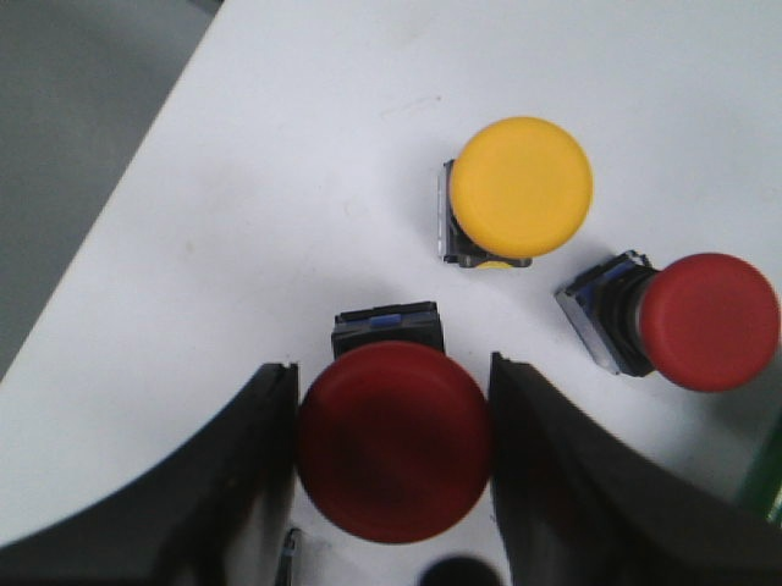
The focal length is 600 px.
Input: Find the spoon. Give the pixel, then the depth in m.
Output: No spoon in view, so I can't say.
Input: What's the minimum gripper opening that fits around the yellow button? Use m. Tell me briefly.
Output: Best guess: 0.038 meters.
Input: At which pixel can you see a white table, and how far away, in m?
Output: <246, 183>, 0.231 meters
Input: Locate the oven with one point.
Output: I can't find the oven in this picture.
